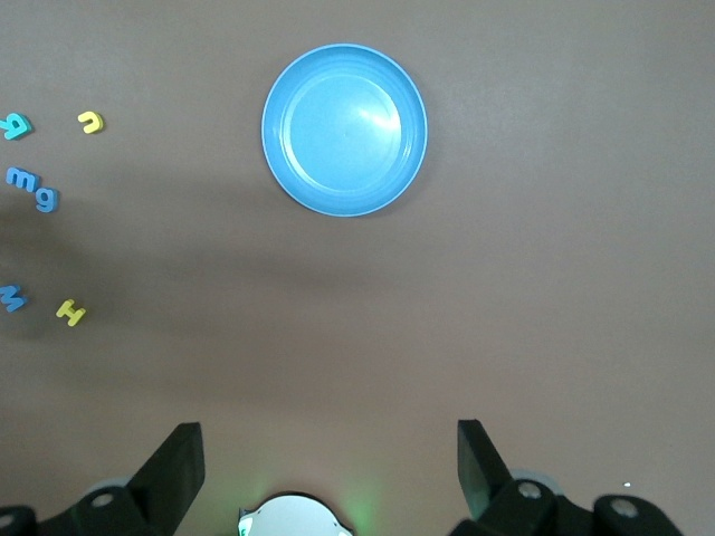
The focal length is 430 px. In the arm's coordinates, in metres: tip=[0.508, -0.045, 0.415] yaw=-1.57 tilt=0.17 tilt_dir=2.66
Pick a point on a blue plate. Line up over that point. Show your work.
Blue plate: at (343, 112)
Where the gripper would land: (374, 230)
Offset right in the picture ~ -0.036 m
Offset up in the picture ~ 0.146 m
Picture right, in the arm's axes = (cos(yaw), sin(yaw)) = (cos(-1.57), sin(-1.57)) = (0.001, -1.000)
Picture up, in the arm's axes = (-sin(yaw), cos(yaw)) = (1.000, 0.001)
Move = offset right * picture right + offset up * picture up = -0.036 * (0.001, -1.000) + 0.146 * (1.000, 0.001) = (0.146, 0.036) m
Target = tip + move = (0.508, -0.045) + (0.146, 0.036) = (0.654, -0.009) m
Distance to move = sqrt(0.146**2 + 0.036**2) = 0.150 m
Already lined up (within 0.02 m)? 0.150 >= 0.02, so no
